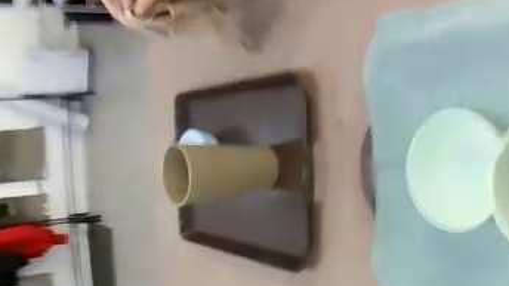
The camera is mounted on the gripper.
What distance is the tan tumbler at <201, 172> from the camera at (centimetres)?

Roughly 70.9 centimetres.

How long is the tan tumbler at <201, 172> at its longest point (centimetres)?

About 16.8 centimetres.

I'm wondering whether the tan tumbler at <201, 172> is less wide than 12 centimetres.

Yes

